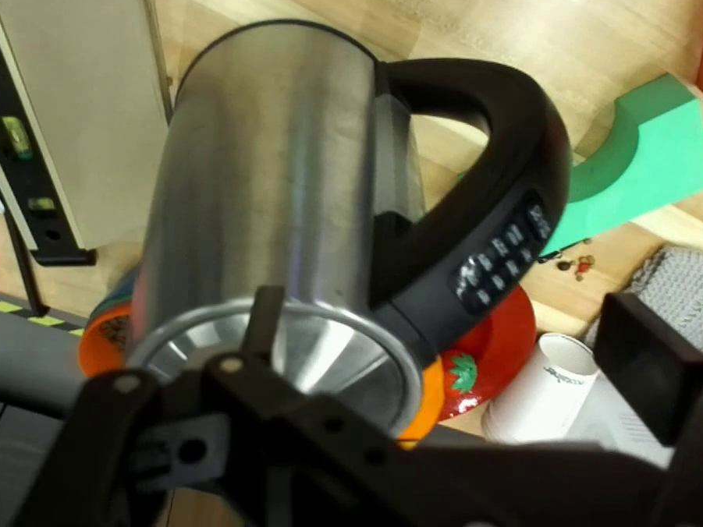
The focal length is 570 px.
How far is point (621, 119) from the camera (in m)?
0.38
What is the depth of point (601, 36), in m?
0.35
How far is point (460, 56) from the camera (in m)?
0.36
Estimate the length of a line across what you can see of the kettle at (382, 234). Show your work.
True span ≈ 16.5 cm
Edges: (157, 183), (527, 268)
Span in pixels = √((527 − 157)² + (268 − 183)²) = 380 px
